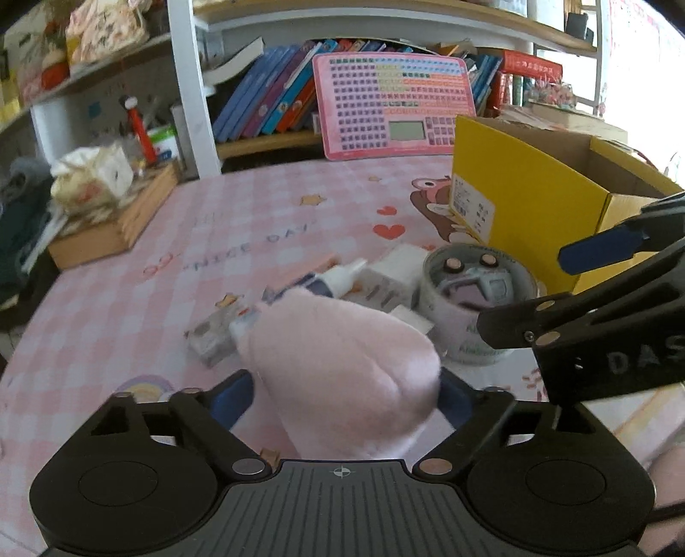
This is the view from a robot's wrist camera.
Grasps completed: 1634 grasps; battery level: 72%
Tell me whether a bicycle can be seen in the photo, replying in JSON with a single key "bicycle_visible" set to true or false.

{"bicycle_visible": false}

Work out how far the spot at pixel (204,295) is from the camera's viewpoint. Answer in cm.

27 cm.

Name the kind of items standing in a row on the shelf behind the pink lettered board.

Books

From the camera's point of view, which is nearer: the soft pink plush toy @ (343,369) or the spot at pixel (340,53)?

The soft pink plush toy @ (343,369).

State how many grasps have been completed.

1634 grasps

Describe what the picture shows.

A black gripper holds a fluffy pale pink object above a table with a pink checkered cover, with a yellow box, a pink board with rows of keys and shelves of books beyond.

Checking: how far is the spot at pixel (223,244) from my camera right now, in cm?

33 cm.

